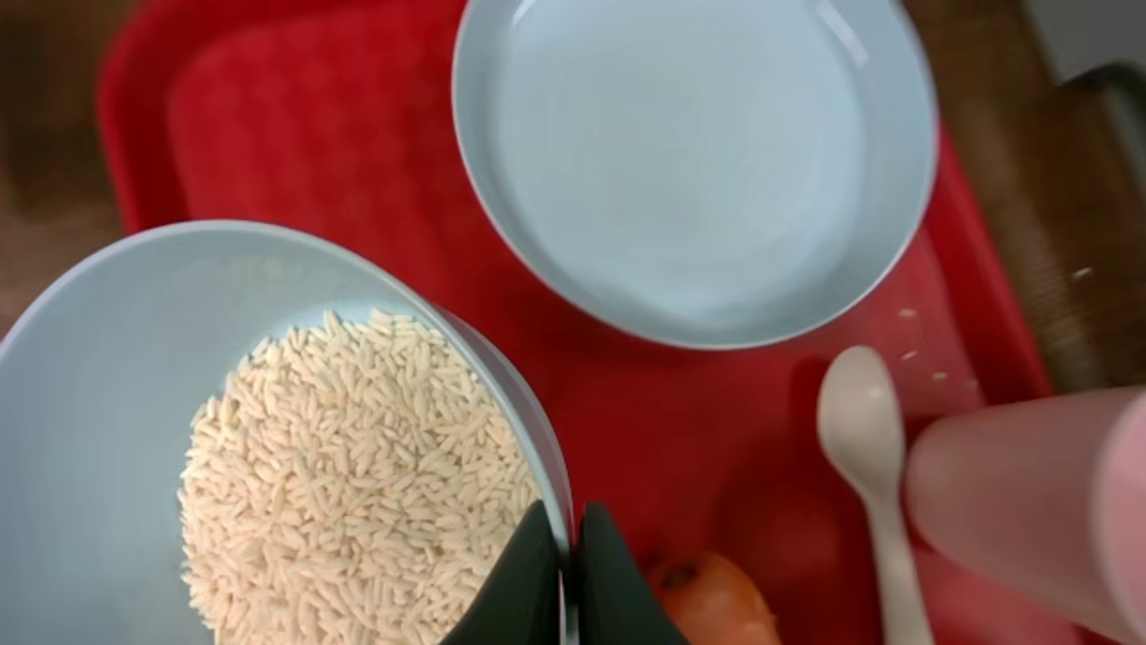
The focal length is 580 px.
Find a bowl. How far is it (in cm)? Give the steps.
Position in the image: (699, 135)
Edge pixels: (470, 174), (933, 174)
Apparent span = 933 - 470 = 463 px
True span ~ 16.9 cm
Depth = focal length * true span / apparent span = 580 * 16.9 / 463 = 21.2 cm
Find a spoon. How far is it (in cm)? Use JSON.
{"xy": [862, 423], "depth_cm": 21.1}
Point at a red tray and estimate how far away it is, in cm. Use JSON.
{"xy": [276, 122], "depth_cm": 21.1}
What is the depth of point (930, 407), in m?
0.225
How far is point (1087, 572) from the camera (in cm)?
13.9
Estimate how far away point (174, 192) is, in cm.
20.2
